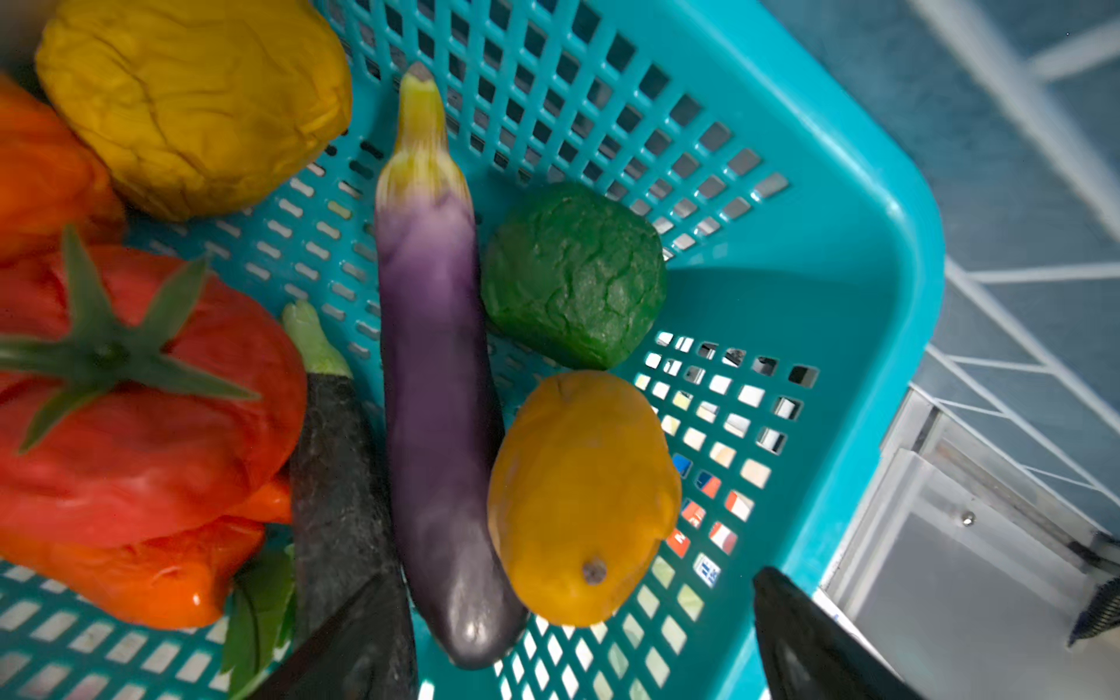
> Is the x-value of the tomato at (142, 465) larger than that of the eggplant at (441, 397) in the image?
No
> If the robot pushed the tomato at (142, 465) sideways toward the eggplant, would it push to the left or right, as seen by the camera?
Right
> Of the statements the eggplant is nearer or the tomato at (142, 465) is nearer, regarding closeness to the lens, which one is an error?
The eggplant is nearer
